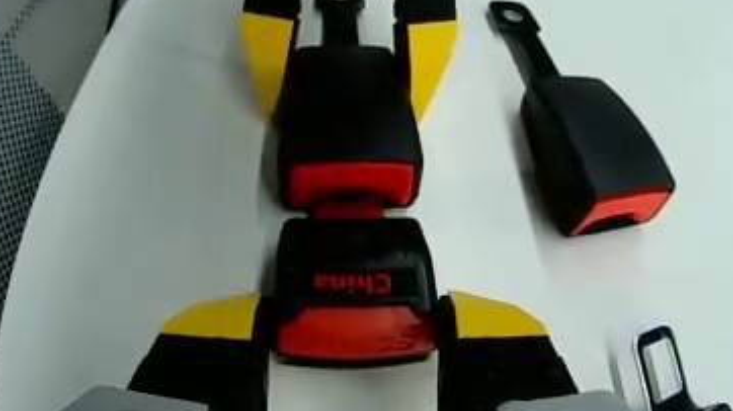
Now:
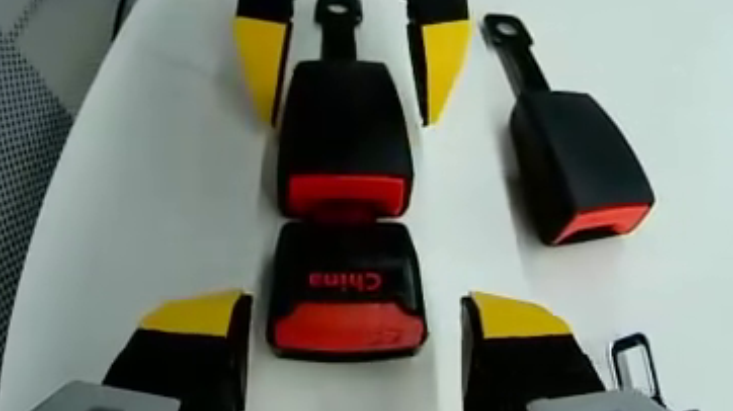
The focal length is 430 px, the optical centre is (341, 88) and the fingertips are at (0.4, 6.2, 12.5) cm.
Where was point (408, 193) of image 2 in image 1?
[417, 181]
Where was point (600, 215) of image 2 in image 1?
[619, 203]
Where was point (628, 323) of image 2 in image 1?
[652, 316]
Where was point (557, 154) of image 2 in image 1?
[573, 141]
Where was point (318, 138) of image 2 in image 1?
[321, 127]
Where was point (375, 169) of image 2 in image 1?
[382, 156]
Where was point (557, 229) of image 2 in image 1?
[576, 219]
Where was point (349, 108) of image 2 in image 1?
[352, 93]
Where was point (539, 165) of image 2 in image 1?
[554, 152]
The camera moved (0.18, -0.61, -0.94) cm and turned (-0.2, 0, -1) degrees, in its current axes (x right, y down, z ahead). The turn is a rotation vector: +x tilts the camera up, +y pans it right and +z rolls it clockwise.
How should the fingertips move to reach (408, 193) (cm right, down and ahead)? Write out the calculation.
In image 1: (417, 181)
Lens distortion: too large to triangulate
Estimated depth ≈ 15.8 cm
Right of the camera = (x - centre x) × depth / focal length = (408 - 341) × 15.8 / 430 = 2.5 cm
Down from the camera = (y - centre y) × depth / focal length = (193 - 88) × 15.8 / 430 = 3.9 cm
From the fingertips = (right, down, depth) - fingertips = (2.5, 3.9, 15.8) - (0.4, 6.2, 12.5) = (2.1, -2.3, 3.3) cm
If I closed now, would that point be between the fingertips? no
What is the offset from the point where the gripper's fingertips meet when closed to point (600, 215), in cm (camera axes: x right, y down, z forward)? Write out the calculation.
In image 1: (619, 203)
Lens distortion: too large to triangulate
Estimated depth ≈ 14.3 cm
Right of the camera ≈ 10.2 cm
Down from the camera ≈ 5.0 cm
From the fingertips = (right, down, depth) - fingertips = (10.2, 5.0, 14.3) - (0.4, 6.2, 12.5) = (9.8, -1.2, 1.8) cm
If I closed now, would that point be between the fingertips? no
